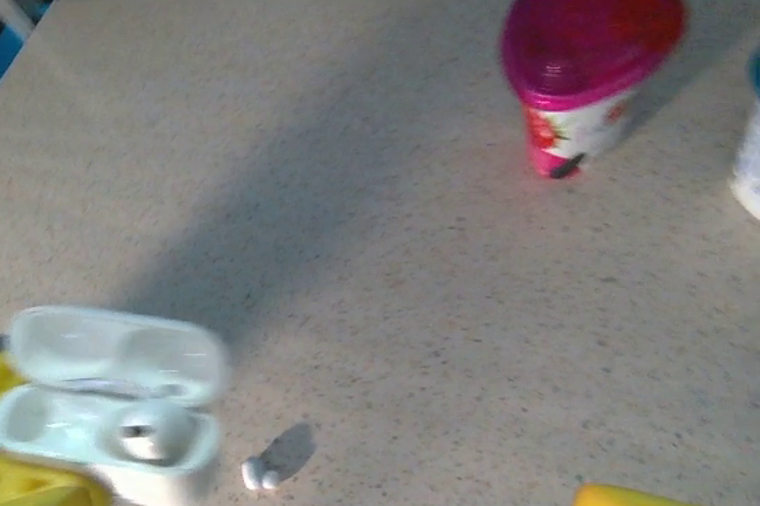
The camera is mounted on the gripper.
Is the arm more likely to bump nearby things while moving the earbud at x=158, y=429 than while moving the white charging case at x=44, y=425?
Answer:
No
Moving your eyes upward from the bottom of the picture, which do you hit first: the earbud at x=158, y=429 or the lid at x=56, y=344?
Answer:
The earbud
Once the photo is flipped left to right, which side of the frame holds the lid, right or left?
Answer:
Right
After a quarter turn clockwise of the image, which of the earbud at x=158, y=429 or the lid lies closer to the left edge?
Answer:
The earbud
